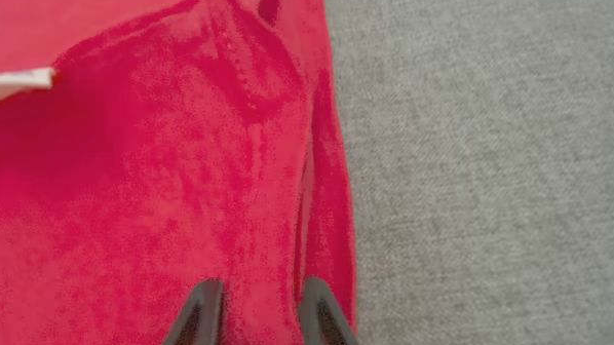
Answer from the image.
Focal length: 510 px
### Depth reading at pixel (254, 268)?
10.1 cm.

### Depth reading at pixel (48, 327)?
10.6 cm.

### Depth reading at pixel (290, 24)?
15.1 cm.

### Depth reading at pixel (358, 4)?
16.7 cm.

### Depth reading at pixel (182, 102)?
13.9 cm.

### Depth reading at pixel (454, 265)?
10.6 cm.

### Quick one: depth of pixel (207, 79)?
14.0 cm.

